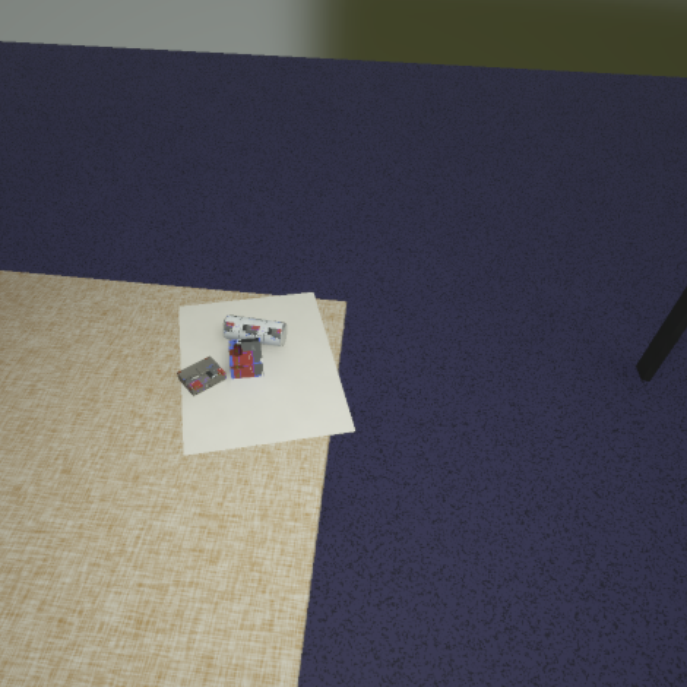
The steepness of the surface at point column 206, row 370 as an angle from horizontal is 1 deg.
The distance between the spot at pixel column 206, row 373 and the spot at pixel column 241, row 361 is 0.075m.
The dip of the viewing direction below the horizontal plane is 43 deg.
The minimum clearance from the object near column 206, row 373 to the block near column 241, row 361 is 0.010m.
